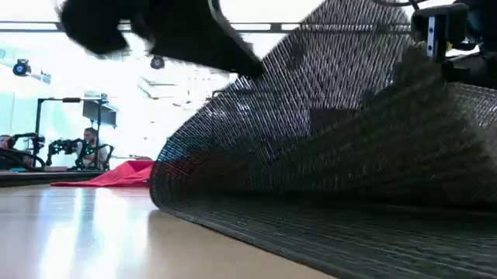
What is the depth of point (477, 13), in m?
0.32
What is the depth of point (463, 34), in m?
0.27
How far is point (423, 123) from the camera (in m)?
0.35
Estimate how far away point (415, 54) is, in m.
0.36
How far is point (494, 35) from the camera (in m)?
0.32
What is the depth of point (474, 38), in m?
0.33
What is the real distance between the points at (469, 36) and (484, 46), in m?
0.02
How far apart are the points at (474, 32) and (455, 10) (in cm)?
10.2
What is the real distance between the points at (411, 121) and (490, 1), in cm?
16.4
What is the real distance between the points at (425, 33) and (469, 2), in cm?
7.1
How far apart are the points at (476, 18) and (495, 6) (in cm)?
1.9
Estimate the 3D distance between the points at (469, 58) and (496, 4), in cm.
7.1
